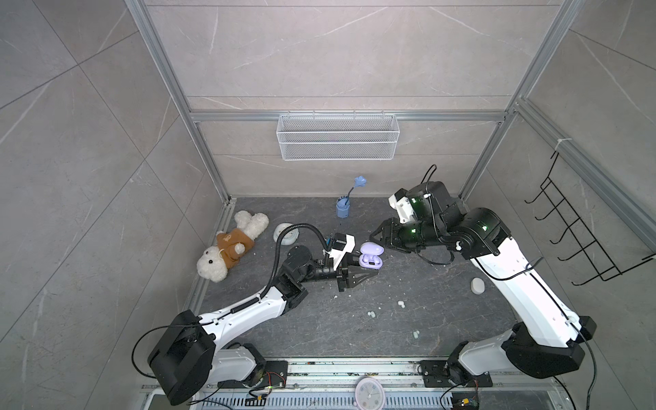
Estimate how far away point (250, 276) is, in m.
0.962
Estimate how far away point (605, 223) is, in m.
0.640
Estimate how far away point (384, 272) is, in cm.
97.4
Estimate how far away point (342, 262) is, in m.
0.617
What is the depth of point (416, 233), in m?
0.516
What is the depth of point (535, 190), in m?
0.840
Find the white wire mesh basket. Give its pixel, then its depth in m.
(330, 140), 0.898 m
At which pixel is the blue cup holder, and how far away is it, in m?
(343, 203), 1.088 m
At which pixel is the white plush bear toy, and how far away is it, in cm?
(250, 226), 98.6 cm
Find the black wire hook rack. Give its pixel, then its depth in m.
(561, 208), 0.738 m
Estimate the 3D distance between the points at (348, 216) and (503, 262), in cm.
78.2
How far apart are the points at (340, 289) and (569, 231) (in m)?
0.665
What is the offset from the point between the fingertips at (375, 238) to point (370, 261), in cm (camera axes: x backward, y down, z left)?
2.4, 5.5, 1.6
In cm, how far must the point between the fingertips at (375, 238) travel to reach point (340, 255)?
11.5
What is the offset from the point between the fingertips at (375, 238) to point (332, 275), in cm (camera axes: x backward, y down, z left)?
2.7, 8.8, 11.1
